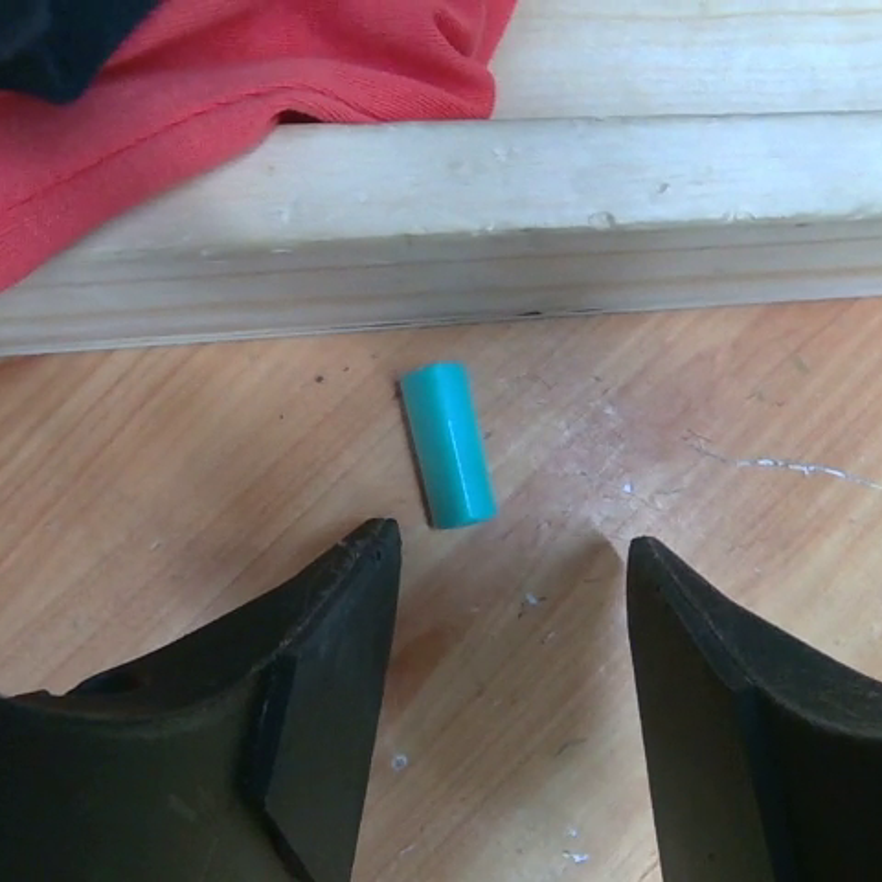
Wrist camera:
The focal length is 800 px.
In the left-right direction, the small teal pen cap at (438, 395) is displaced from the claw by 1.4 centimetres to the left.
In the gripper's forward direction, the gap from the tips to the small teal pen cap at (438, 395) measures 2.0 centimetres.
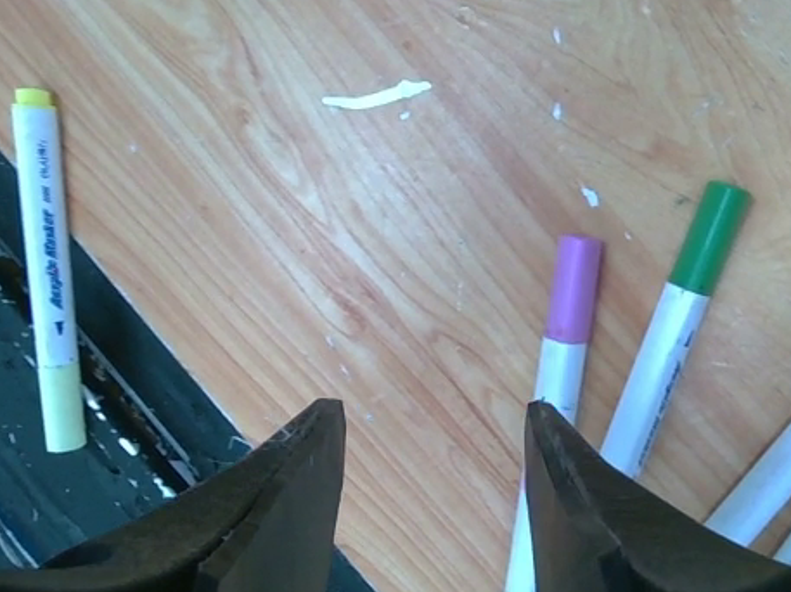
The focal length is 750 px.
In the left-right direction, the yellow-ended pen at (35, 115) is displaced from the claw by 13.5 centimetres to the left.
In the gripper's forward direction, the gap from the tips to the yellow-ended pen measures 12.6 centimetres.
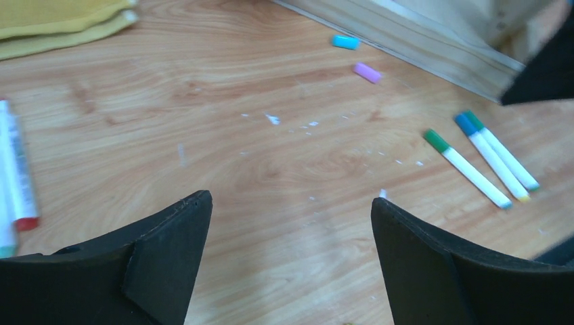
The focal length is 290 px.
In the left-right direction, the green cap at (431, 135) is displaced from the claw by 15.3 centimetres to the right.
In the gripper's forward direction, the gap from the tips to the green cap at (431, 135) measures 15.5 centimetres.
